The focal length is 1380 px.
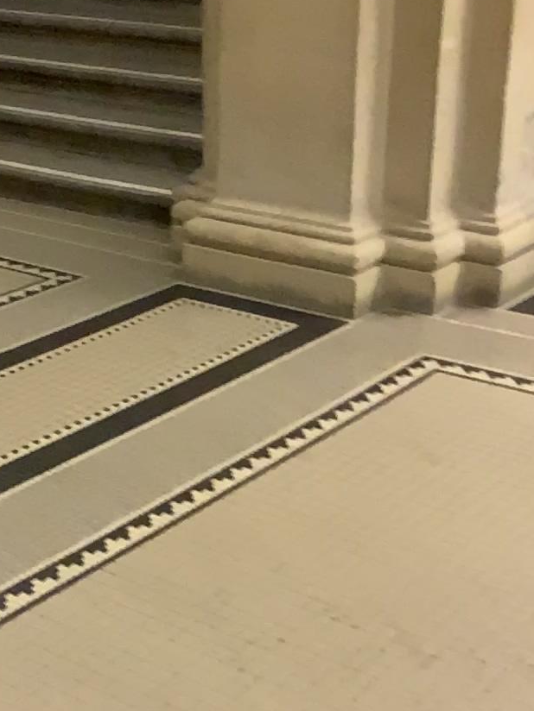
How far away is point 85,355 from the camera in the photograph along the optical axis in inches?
165

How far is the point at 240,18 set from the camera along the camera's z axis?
4.61 metres

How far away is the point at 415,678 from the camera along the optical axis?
2572mm

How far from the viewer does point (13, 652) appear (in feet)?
8.63

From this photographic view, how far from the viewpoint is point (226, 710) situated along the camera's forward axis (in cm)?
246

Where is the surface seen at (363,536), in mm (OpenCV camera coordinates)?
(216, 407, 3093)

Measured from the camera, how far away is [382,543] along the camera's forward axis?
3.06 metres

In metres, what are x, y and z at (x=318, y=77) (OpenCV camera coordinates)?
(0.16, -0.88, 4.48)

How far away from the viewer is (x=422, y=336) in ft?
14.3

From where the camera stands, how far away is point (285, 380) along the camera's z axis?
3.99 m

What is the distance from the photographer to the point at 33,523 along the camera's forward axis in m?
3.13
